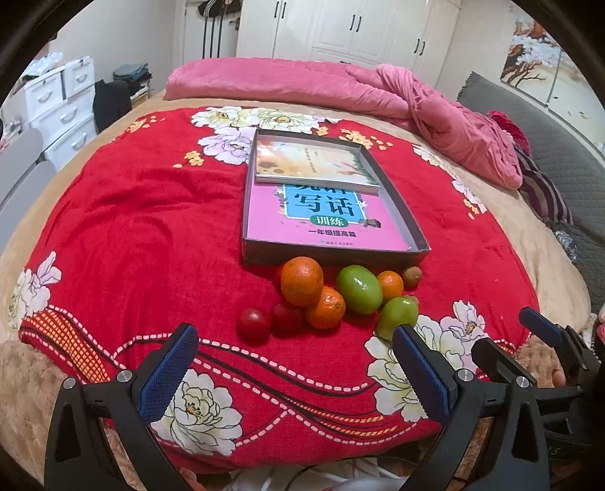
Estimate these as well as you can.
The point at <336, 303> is 23 mm above the bed.
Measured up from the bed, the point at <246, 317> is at 17 mm.
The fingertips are 79 mm off the bed.
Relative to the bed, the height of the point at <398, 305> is 28 mm.
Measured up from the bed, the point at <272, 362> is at 0 mm.
